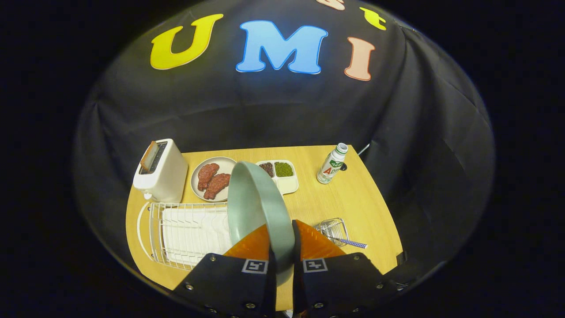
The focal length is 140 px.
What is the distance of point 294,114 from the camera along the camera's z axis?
0.60 meters

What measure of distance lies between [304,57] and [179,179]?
0.67m

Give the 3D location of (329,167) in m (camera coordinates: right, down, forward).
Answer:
(0.143, 0.010, 0.464)

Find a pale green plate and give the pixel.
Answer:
(258, 208)

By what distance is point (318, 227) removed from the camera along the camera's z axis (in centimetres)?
39.5

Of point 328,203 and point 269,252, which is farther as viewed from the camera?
point 328,203

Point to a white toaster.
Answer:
(161, 171)

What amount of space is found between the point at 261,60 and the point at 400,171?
3.273 feet

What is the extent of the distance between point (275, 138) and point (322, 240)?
64.3 cm

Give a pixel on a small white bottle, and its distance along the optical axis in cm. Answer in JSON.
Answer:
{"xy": [333, 163], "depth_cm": 44.5}

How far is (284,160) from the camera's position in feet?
1.89

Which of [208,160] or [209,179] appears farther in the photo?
[208,160]

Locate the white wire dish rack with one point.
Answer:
(185,236)

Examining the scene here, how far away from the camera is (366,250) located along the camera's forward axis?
362 millimetres

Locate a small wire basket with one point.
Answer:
(332, 229)

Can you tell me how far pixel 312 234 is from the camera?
104 millimetres

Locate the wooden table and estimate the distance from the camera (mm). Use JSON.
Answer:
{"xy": [352, 208], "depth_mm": 480}

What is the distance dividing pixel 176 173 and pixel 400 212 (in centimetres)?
128.5

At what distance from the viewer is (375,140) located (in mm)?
786

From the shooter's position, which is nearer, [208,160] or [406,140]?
[208,160]

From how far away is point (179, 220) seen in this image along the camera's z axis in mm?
336

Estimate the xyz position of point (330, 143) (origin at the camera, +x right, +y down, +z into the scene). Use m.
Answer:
(0.266, -0.148, 0.830)

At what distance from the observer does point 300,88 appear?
502 mm
